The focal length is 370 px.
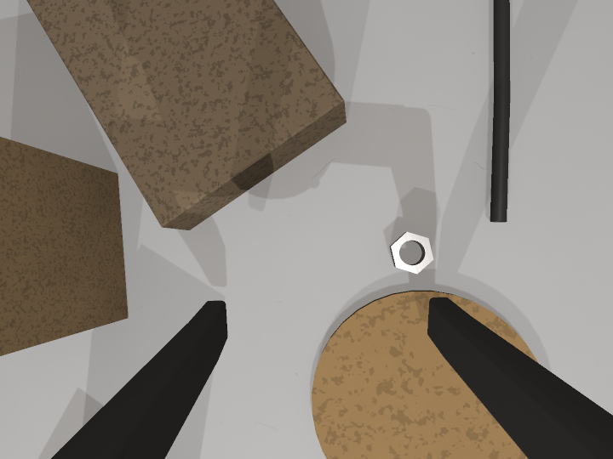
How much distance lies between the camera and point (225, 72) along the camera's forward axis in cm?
15.4

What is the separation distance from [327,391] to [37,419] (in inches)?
5.88

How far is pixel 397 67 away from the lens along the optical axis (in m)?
0.171

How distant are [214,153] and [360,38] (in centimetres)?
8.9

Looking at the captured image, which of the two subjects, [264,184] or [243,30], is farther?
[264,184]

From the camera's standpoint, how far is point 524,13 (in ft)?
0.540

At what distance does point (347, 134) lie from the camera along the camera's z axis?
0.567 ft

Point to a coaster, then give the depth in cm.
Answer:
(403, 388), 15.9 cm

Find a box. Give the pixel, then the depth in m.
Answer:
[194,93], 0.155 m

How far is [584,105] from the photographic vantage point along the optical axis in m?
0.159

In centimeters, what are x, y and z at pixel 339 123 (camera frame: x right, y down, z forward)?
(1.5, -4.8, 16.8)

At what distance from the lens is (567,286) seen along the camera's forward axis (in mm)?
156

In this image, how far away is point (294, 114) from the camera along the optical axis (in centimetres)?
14.9

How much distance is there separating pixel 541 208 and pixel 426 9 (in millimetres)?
104

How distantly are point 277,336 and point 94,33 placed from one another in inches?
6.25

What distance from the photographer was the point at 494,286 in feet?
0.526

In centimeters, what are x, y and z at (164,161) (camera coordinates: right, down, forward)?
(-6.0, -2.8, 15.5)

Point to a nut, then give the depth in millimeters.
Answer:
[423,258], 157 millimeters

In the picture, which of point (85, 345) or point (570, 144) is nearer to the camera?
point (570, 144)
